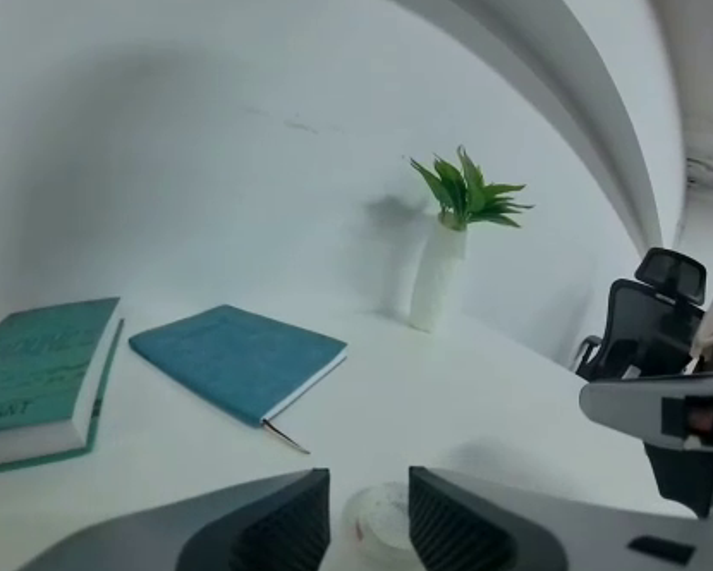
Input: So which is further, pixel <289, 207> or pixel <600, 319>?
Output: pixel <600, 319>
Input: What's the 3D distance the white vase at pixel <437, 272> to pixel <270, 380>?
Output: approximately 29.6 cm
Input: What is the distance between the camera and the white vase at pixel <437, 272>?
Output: approximately 39.8 cm
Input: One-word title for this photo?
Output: Desktop
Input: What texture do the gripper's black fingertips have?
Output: They have a ridged texture.
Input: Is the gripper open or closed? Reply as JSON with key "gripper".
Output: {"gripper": "open"}
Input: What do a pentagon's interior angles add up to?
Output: 540 degrees
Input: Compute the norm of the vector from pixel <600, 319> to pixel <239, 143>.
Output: approximately 204.5 cm
